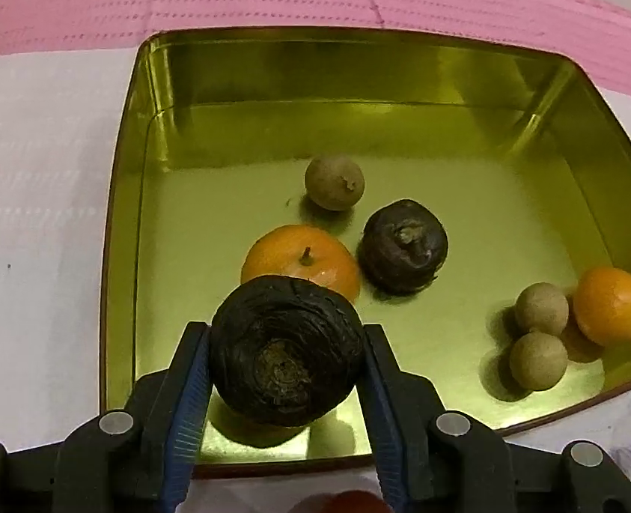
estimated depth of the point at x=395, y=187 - 21.7 centimetres
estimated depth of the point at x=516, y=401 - 17.5 centimetres
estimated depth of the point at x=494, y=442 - 7.6 centimetres
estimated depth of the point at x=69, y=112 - 21.2 centimetres
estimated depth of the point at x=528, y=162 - 23.9 centimetres
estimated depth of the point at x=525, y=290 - 18.1 centimetres
